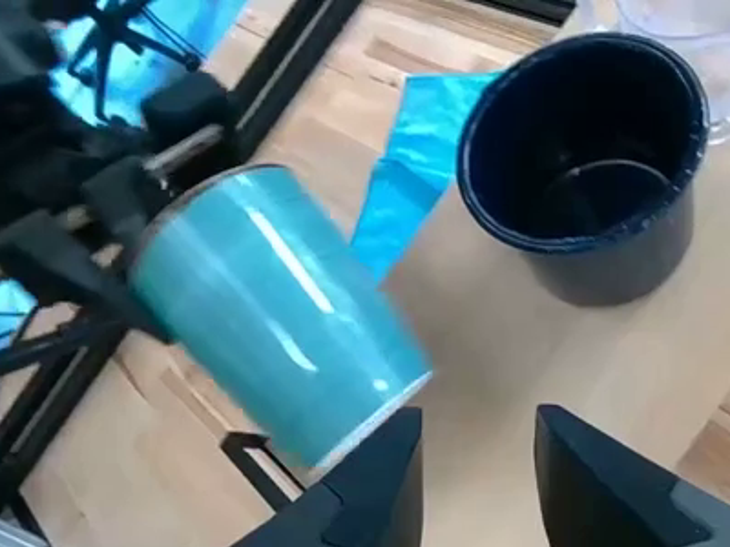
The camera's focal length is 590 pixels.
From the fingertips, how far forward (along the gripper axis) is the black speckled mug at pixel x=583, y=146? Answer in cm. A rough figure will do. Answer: about 22 cm
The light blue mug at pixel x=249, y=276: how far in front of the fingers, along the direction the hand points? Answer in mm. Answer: about 127 mm
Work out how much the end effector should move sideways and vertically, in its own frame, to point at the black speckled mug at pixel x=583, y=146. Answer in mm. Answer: 66 mm right, then 37 mm up
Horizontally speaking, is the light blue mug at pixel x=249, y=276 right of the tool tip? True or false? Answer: false
